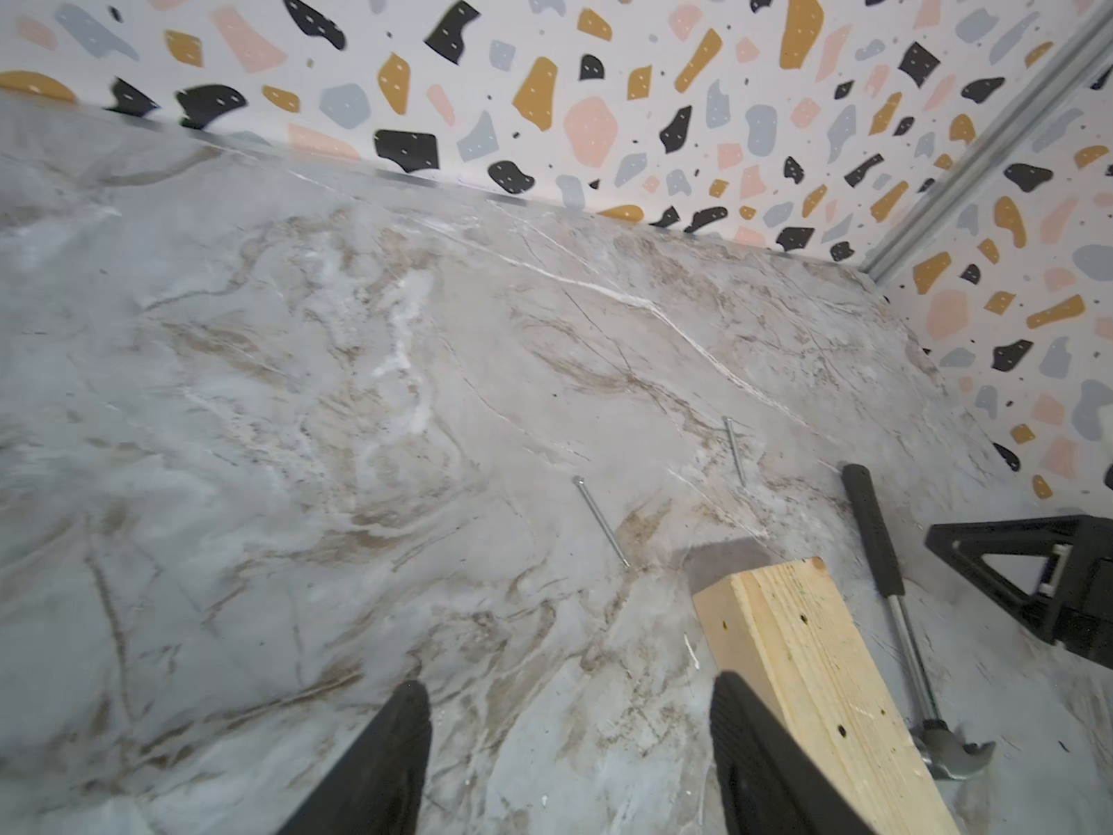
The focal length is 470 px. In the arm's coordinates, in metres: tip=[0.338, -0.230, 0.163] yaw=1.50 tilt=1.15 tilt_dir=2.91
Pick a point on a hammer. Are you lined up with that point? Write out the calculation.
Hammer: pixel (951, 758)
Where the gripper would land if lowered vertically: (451, 764)
Gap right in the picture ≈ 0.309 m
Gap up in the picture ≈ 0.008 m
Picture right, in the arm's axes = (cos(yaw), sin(yaw)) = (cos(1.50), sin(1.50)) = (0.071, 0.997)
Picture up, in the arm's axes = (-sin(yaw), cos(yaw)) = (-0.997, 0.071)
Move = gap right · picture right + gap up · picture up = 0.309 · (0.071, 0.997) + 0.008 · (-0.997, 0.071) = (0.014, 0.309) m
Target = tip + move = (0.338, -0.230) + (0.014, 0.309) = (0.352, 0.079) m
Length of the move = √(0.014² + 0.309²) = 0.309 m
Lined up (within 0.02 m)? 0.309 ≥ 0.02, so no
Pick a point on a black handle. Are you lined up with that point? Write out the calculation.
Black handle: pixel (881, 558)
Where the gripper would land if lowered vertically: (451, 764)
Gap right in the picture ≈ 0.308 m
Gap up in the picture ≈ 0.129 m
Picture right, in the arm's axes = (cos(yaw), sin(yaw)) = (cos(1.50), sin(1.50)) = (0.071, 0.997)
Picture up, in the arm's axes = (-sin(yaw), cos(yaw)) = (-0.997, 0.071)
Move = gap right · picture right + gap up · picture up = 0.308 · (0.071, 0.997) + 0.129 · (-0.997, 0.071) = (-0.107, 0.316) m
Target = tip + move = (0.338, -0.230) + (-0.107, 0.316) = (0.231, 0.086) m
Length of the move = √((-0.107)² + 0.316²) = 0.334 m
Lined up (within 0.02 m)? 0.334 ≥ 0.02, so no
